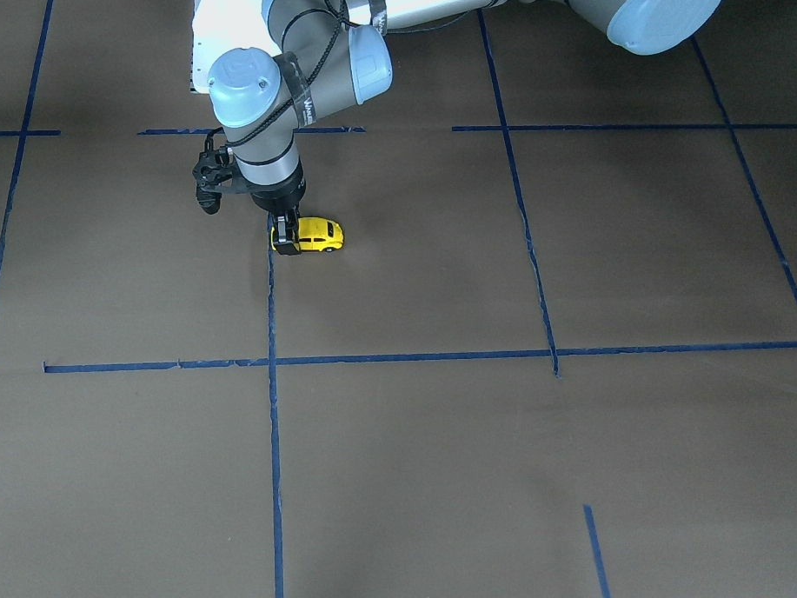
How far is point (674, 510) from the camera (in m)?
0.778
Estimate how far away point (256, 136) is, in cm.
65.0
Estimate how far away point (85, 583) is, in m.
0.715
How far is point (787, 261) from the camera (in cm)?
93.7
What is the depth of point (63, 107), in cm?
99.9
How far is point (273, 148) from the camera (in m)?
0.675
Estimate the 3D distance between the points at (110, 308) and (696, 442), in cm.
82.8
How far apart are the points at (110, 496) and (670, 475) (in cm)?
72.7
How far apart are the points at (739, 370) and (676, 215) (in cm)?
26.0
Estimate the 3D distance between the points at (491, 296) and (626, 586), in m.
0.403
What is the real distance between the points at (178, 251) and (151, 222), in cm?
6.9
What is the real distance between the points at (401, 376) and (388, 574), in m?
0.250
